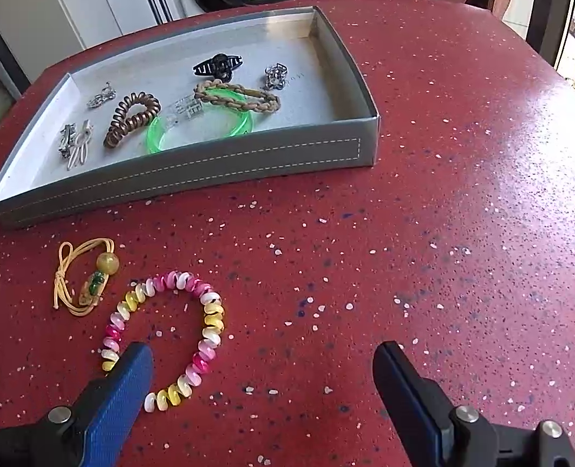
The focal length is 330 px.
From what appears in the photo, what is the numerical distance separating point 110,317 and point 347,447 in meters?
0.132

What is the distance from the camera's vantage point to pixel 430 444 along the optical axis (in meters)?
0.064

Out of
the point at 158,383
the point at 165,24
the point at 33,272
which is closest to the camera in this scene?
the point at 158,383

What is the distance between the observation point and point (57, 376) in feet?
0.459

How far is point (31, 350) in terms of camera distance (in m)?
0.149

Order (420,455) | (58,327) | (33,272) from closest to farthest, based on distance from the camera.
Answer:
(420,455) → (58,327) → (33,272)

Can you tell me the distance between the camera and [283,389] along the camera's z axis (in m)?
0.131

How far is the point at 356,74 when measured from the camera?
0.648ft

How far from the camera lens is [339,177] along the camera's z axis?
19.3 cm

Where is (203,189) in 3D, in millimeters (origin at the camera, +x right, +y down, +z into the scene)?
(-51, -28, 200)

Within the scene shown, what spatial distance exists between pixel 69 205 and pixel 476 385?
262mm

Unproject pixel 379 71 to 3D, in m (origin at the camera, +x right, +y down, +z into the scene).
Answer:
(0.082, -0.142, 0.259)

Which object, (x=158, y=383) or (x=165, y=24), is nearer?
(x=158, y=383)

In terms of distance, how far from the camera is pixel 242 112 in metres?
0.208

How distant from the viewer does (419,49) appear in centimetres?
28.2

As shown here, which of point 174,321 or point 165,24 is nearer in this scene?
point 174,321

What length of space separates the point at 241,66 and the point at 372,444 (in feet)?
0.987

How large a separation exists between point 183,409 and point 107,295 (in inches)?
3.17

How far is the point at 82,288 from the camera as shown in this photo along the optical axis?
16.6 cm

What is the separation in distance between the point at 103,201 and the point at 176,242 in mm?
68

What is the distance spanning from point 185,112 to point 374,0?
346 millimetres

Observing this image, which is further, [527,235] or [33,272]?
[33,272]

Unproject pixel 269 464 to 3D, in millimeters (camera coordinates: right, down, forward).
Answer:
(-6, 95, 113)
